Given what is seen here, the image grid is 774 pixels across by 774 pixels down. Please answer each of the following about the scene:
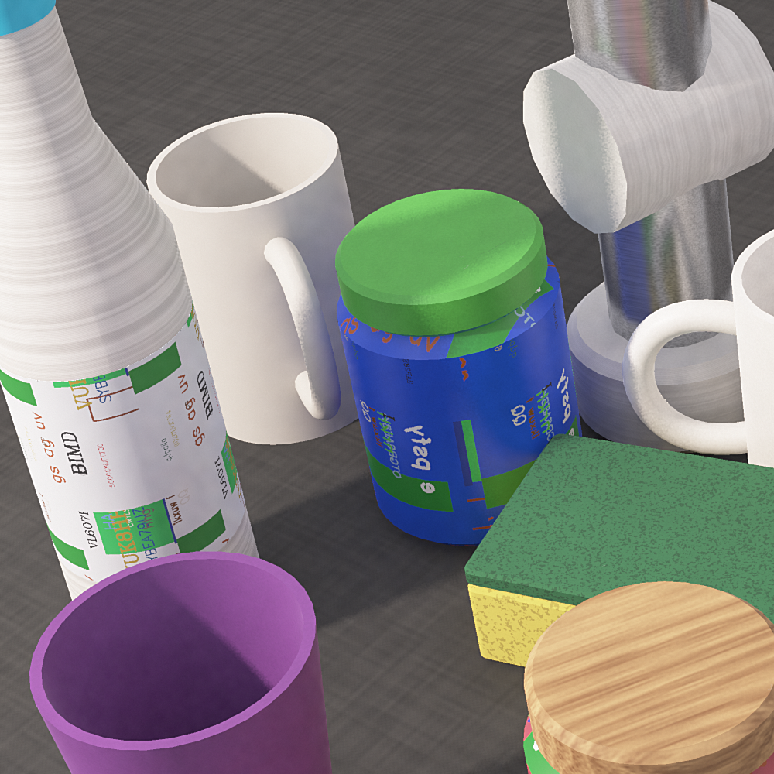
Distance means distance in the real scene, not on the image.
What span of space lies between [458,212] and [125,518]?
0.143 metres

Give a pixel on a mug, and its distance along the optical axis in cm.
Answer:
(751, 356), 66.1 cm

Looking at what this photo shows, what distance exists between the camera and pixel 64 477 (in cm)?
64.1

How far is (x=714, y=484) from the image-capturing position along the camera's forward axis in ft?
2.161

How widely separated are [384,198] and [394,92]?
0.302 feet

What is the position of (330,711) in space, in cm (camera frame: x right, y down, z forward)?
(-1.7, 9.7, 66.0)

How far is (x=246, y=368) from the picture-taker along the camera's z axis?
2.487 ft

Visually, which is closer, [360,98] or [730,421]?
[730,421]

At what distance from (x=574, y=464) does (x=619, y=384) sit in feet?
0.170

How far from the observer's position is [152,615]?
571mm

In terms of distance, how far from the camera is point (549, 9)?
3.345ft

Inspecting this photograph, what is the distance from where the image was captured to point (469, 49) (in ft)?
3.282

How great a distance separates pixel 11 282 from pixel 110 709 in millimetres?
121

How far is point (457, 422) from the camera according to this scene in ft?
2.217

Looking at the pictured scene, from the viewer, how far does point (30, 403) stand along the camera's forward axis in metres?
0.629

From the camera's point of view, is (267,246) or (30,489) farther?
(30,489)

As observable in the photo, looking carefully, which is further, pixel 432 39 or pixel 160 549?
pixel 432 39

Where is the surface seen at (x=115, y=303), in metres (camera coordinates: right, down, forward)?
(-0.075, -0.023, 0.608)
